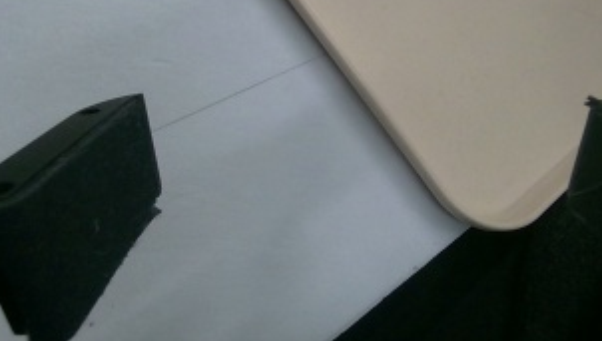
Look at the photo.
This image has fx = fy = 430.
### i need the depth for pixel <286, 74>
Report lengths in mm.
It's roughly 201 millimeters from the lens.

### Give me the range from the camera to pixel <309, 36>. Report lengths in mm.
Pixel <309, 36> sits about 213 millimeters away.

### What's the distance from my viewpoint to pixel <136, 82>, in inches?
It's about 7.2 inches away.

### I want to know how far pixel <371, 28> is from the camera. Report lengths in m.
0.219 meters.

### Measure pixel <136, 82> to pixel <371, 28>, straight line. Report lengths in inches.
Somewhere around 4.6 inches.

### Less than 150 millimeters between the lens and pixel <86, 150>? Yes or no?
Yes

